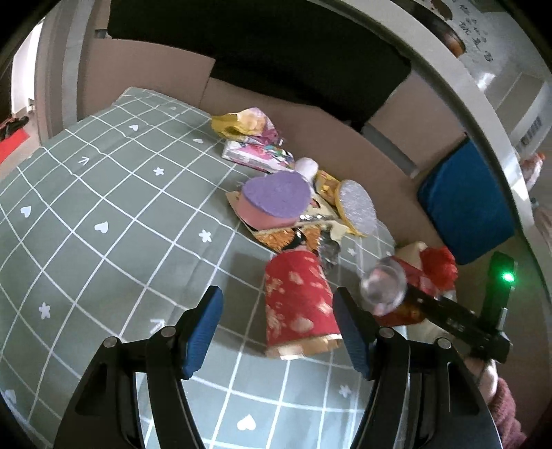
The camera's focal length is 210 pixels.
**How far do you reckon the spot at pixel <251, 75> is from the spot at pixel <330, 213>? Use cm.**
27.5 centimetres

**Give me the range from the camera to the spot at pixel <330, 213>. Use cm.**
33.7 centimetres

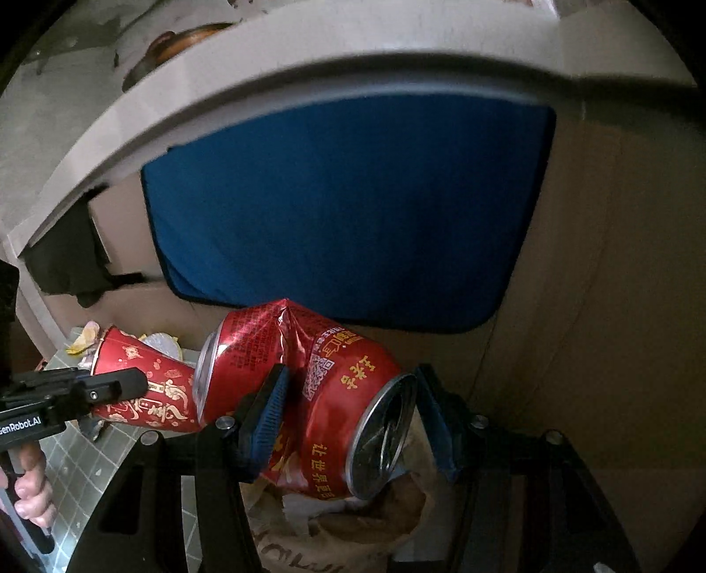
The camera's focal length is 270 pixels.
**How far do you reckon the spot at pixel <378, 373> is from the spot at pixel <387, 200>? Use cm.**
14.3 centimetres

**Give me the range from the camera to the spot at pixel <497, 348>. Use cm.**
27.3 centimetres

